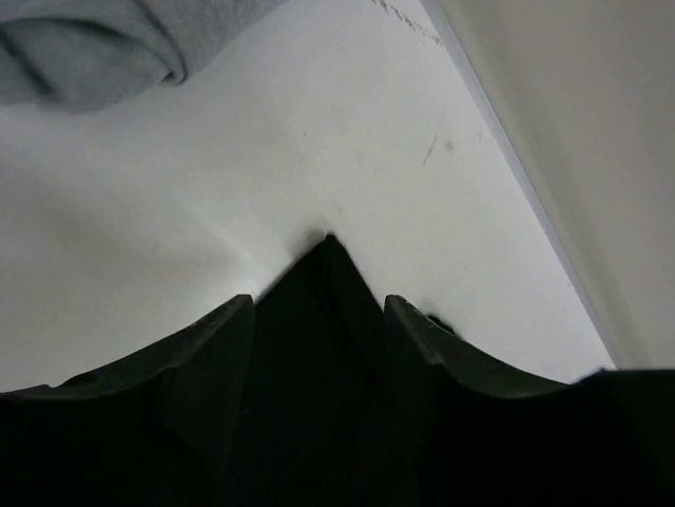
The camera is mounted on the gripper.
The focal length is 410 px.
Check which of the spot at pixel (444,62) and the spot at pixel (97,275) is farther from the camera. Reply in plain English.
That would be the spot at pixel (444,62).
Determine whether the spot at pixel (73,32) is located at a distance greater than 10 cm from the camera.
Yes
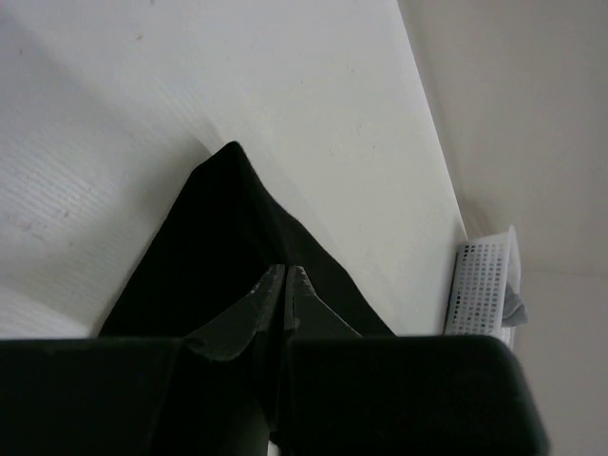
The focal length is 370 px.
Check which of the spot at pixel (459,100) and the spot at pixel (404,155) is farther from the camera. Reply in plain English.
That would be the spot at pixel (459,100).
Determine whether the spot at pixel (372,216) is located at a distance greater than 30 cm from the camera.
Yes
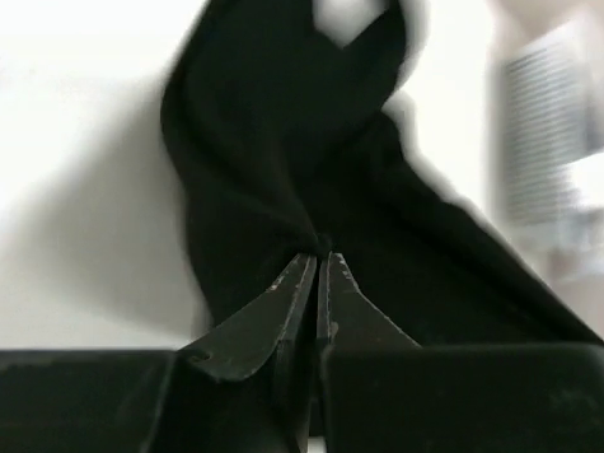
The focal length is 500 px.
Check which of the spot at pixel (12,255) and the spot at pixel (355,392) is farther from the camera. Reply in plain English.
That would be the spot at pixel (12,255).
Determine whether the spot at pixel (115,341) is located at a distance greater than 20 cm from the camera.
Yes
